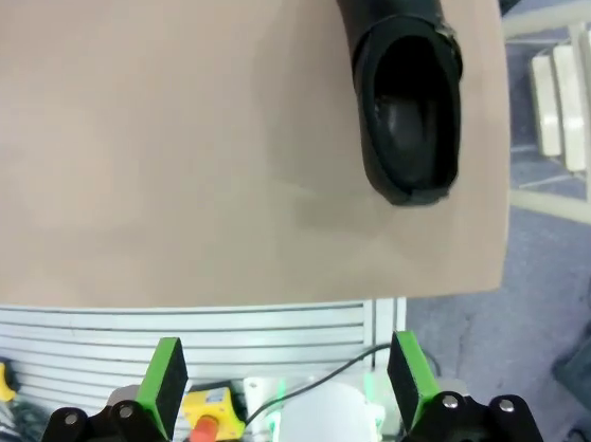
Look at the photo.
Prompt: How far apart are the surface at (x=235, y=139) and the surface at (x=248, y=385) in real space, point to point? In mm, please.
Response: 391 millimeters

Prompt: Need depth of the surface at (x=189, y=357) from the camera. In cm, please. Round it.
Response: 55 centimeters

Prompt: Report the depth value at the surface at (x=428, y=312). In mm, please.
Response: 1334 millimeters

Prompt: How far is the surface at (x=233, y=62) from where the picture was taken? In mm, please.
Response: 312 millimeters

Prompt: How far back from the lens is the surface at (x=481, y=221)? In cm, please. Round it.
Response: 34 centimeters

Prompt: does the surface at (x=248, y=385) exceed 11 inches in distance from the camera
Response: yep

